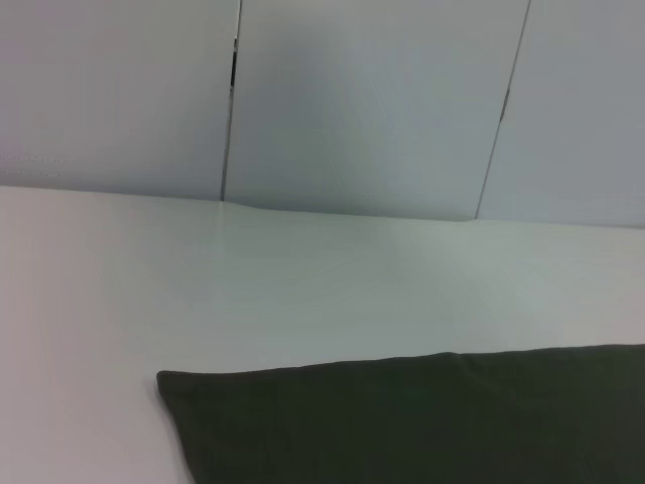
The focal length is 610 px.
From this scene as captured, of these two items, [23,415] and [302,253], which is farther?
[302,253]

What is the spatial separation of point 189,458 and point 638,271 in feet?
2.21

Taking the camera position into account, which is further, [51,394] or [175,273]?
[175,273]

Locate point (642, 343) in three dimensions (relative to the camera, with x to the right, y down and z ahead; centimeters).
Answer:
(31.7, 9.5, 60.1)

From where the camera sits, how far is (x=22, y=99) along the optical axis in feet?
2.41

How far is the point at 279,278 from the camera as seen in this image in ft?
2.03

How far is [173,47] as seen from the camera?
0.75 meters

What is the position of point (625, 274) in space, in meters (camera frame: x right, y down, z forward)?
(0.395, 0.037, 0.791)

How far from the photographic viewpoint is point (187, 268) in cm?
61.1

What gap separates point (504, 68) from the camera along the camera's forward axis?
2.805ft

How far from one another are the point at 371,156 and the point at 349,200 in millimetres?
68

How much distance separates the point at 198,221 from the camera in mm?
745

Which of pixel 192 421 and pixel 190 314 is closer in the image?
pixel 192 421

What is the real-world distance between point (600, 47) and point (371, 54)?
1.134ft

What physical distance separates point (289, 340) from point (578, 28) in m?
0.65

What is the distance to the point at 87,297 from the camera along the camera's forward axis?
1.722 ft

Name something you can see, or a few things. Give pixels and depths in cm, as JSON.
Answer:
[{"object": "panelled wall", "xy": [363, 101], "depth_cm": 82.2}]

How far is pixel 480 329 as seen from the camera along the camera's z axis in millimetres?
576
